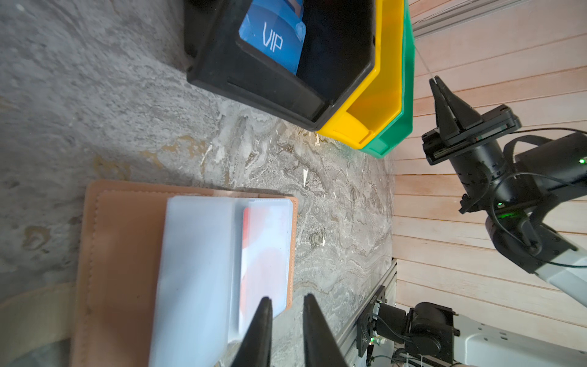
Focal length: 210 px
**If this photo were flipped vertically, which side would the open card holder at (127, 254) be on, left or right?**
left

**To back away from the open card holder at (127, 254), should the gripper move toward the left or right side of the image?**
right

